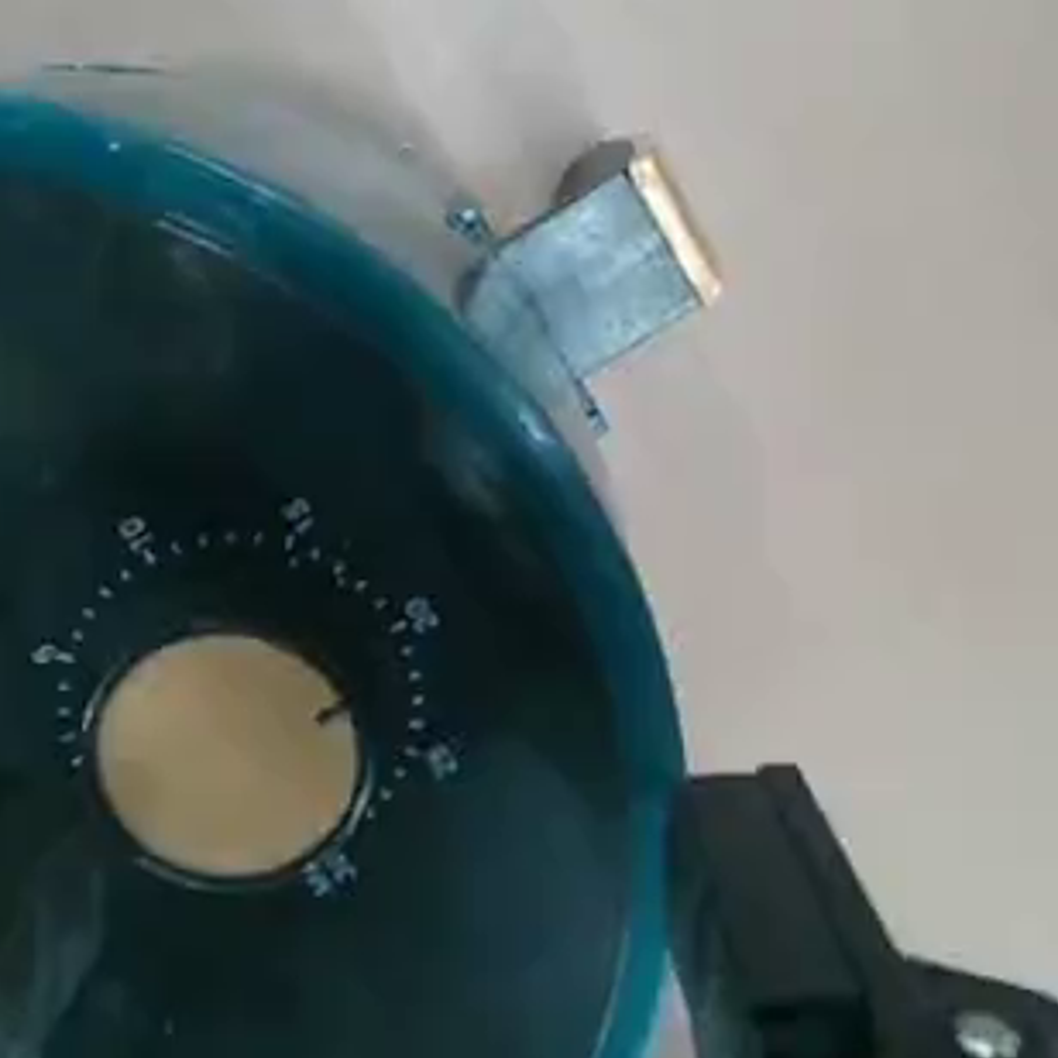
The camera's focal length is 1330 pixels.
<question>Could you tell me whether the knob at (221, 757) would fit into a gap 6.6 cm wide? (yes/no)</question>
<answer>yes</answer>
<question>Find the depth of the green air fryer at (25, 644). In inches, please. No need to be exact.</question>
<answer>7 in</answer>
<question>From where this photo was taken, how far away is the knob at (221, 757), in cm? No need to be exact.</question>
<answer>15 cm</answer>
